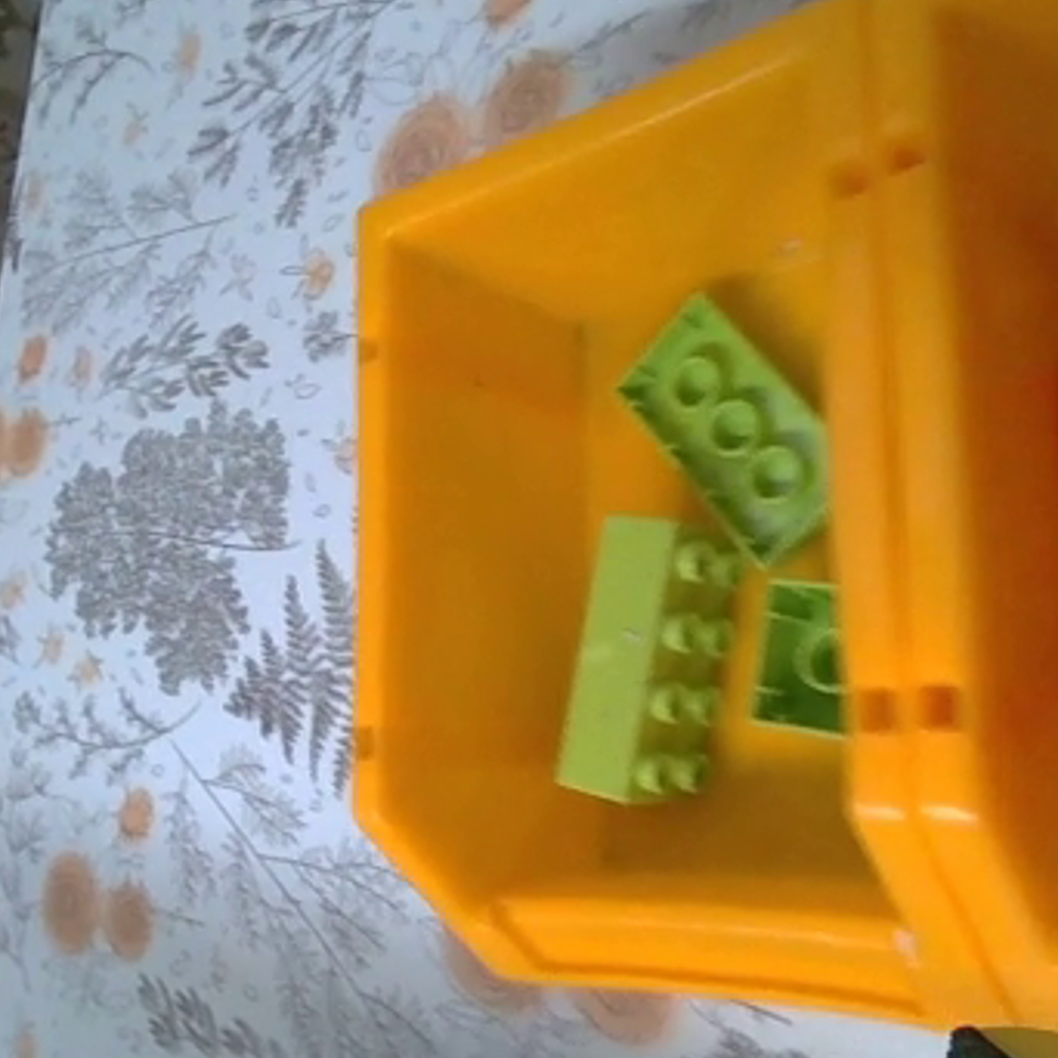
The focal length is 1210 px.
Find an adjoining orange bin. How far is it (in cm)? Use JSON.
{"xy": [521, 276], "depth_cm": 29.0}
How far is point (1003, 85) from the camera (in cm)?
21.0
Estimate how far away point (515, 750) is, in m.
0.289
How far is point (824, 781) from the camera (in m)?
0.270
